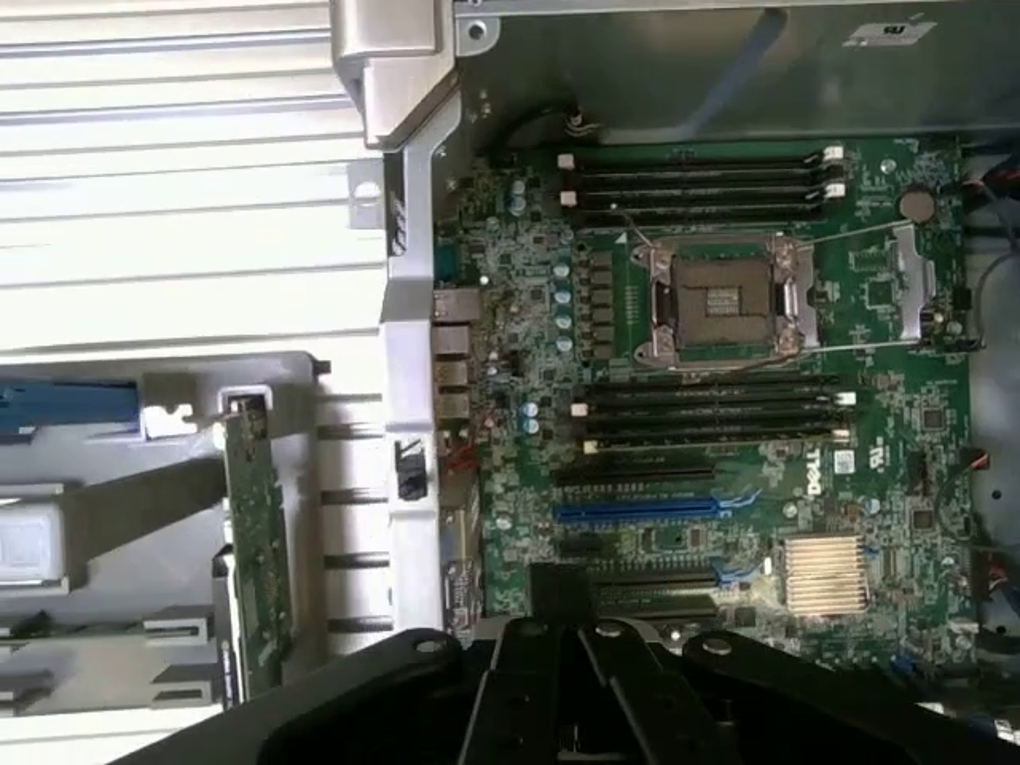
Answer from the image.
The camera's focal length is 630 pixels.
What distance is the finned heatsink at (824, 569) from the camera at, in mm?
352 millimeters
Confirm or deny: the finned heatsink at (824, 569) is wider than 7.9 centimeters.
no
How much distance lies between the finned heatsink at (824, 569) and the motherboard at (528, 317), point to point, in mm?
220 millimeters
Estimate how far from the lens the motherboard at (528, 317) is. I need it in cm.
35.6 centimeters
